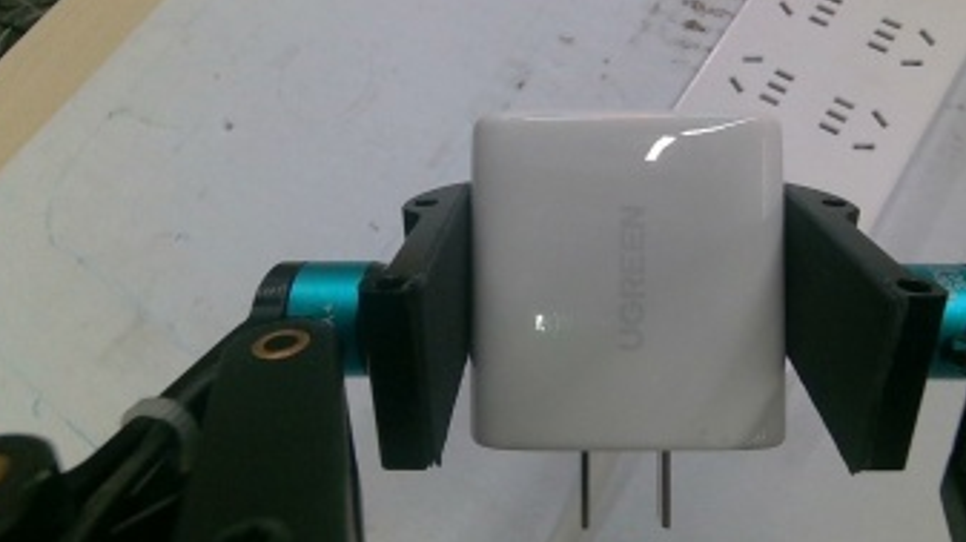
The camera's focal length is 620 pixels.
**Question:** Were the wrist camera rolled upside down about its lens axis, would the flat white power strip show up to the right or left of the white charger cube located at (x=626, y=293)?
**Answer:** Left

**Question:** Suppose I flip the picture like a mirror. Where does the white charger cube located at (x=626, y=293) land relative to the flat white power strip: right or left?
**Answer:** Right

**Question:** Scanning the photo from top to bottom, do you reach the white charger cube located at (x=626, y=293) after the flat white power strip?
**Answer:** Yes

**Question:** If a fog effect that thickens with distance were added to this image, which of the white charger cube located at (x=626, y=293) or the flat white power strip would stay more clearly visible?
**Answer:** The white charger cube

